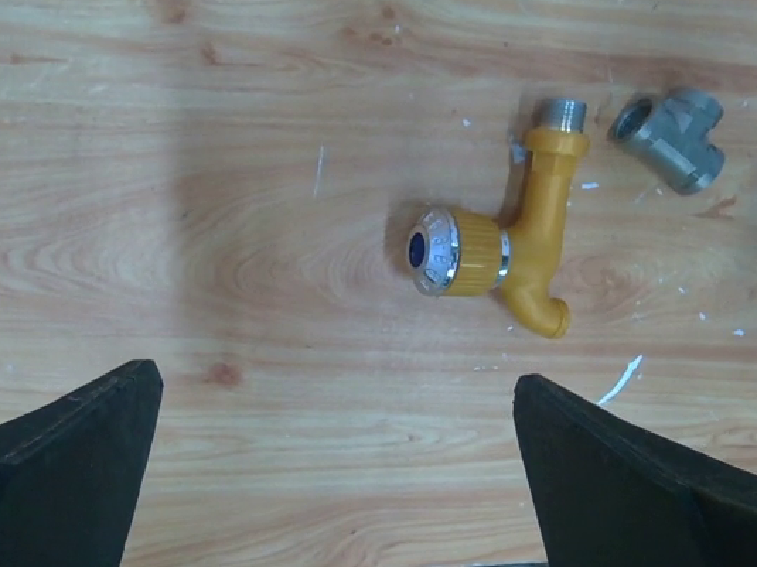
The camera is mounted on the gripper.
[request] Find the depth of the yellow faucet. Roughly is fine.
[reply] 0.25 m
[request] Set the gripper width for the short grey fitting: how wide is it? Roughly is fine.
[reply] 0.05 m
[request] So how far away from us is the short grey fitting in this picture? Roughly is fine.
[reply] 0.27 m
